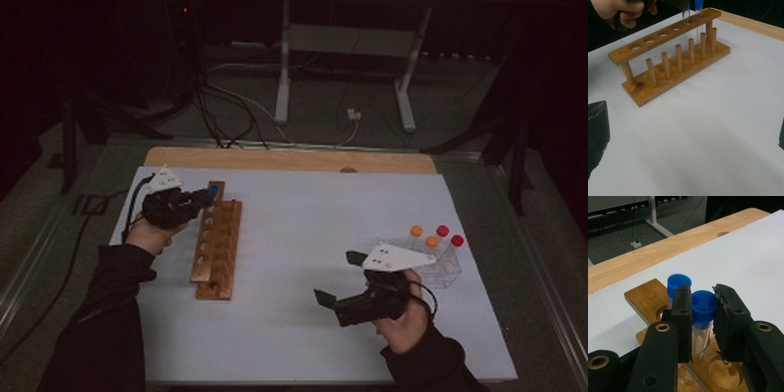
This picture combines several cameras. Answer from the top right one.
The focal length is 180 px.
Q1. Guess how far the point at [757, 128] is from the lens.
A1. It's about 268 millimeters away.

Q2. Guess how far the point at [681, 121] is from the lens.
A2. It's about 287 millimeters away.

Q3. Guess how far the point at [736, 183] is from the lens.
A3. It's about 217 millimeters away.

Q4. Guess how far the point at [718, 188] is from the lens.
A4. It's about 214 millimeters away.

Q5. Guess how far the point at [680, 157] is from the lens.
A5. It's about 245 millimeters away.

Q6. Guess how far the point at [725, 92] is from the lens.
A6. It's about 325 millimeters away.

